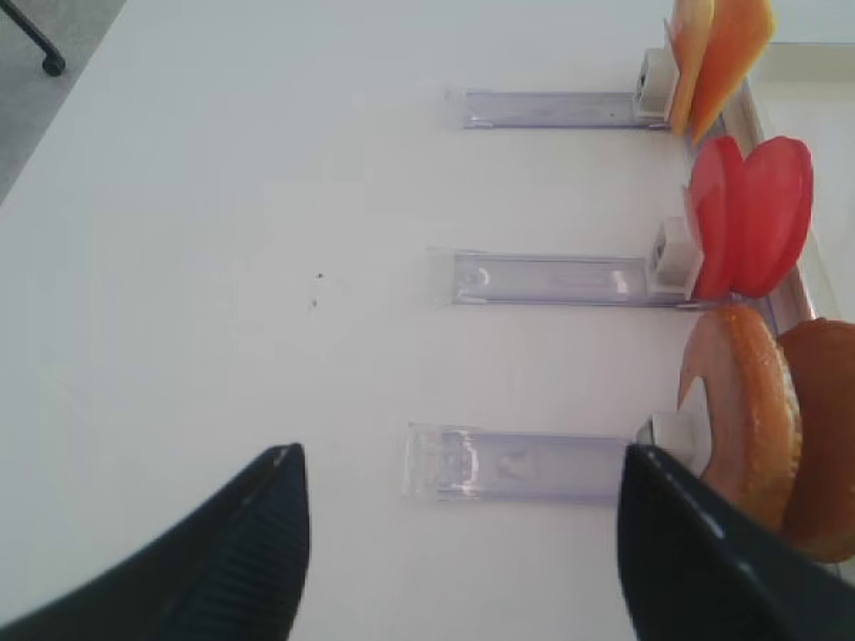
Sideways move to line up with the buns located at (x=791, y=429), please. Use inches. Round it.
right 4
How much does the wrist need to advance for the fingertips to be even with the buns located at (x=791, y=429) in inches? Round it. Leave out the unit.
4
